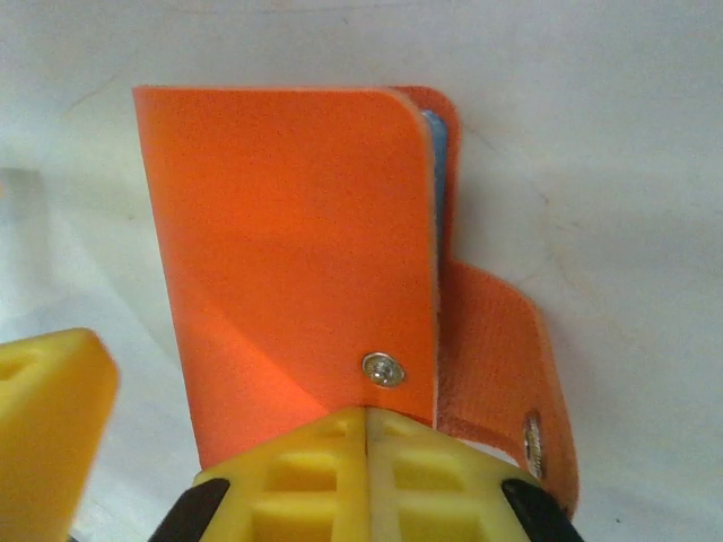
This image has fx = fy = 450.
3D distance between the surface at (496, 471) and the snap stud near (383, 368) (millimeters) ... 28
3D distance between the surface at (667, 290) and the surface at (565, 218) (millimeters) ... 18
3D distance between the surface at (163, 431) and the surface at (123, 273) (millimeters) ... 63
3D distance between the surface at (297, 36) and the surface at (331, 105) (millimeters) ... 22
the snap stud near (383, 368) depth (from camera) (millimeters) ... 86
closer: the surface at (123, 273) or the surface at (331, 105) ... surface at (331, 105)
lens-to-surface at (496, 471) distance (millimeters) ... 66
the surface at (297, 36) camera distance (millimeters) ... 82
